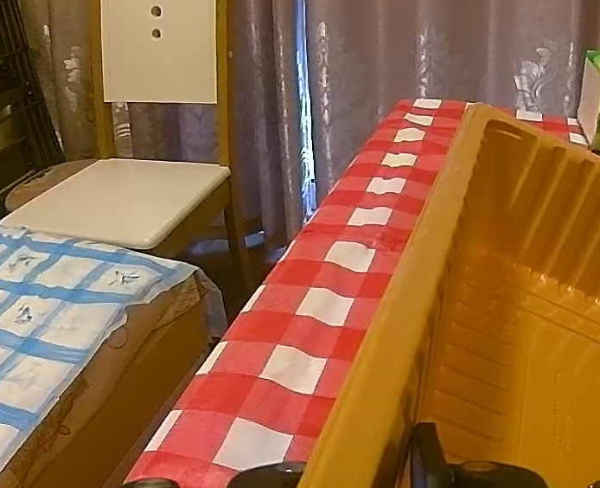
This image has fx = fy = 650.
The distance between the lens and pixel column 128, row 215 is 1.28 meters.
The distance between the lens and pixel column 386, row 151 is 0.55 meters.
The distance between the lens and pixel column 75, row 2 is 1.76 meters.
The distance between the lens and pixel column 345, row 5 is 1.50 meters.
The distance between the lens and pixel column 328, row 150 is 1.68 meters.
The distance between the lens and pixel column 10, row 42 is 1.91 meters.
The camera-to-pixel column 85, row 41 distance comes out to 1.81 meters.
